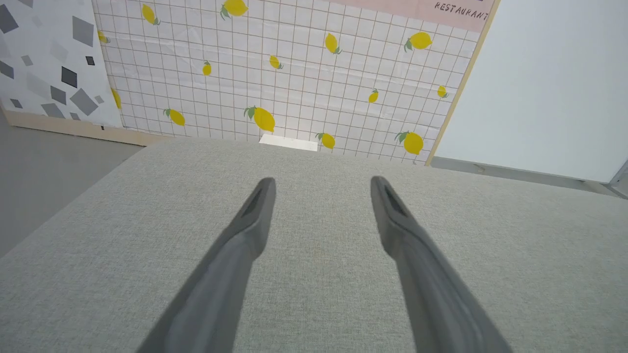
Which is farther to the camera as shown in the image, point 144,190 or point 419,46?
point 419,46

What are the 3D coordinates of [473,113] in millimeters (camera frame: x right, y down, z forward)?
(722, -241, 1070)

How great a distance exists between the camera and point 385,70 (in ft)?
2.705

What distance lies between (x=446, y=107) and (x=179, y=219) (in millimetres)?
929

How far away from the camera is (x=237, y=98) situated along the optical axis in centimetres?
89.8

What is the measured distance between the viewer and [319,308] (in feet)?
0.650

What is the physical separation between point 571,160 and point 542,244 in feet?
4.448

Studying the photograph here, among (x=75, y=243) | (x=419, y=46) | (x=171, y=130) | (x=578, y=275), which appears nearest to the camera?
(x=75, y=243)

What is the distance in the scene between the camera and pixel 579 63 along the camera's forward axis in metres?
0.931

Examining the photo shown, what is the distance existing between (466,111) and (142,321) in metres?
1.263

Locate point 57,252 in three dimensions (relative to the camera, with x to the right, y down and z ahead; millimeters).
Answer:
(-241, 80, 214)

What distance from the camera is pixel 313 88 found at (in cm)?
86.6

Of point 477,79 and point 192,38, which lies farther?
point 477,79

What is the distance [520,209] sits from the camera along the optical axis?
35.9 centimetres

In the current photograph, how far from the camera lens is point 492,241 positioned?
0.288 meters

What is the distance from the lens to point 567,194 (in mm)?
437

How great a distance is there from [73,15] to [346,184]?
1.083 m

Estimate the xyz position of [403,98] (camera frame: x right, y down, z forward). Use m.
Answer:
(0.327, -0.251, 0.871)

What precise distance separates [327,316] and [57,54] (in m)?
1.262

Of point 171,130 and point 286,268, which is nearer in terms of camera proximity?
point 286,268

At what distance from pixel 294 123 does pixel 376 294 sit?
79.2 cm

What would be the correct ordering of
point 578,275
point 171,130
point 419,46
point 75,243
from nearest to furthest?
point 75,243, point 578,275, point 419,46, point 171,130

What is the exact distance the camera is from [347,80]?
84.7 cm
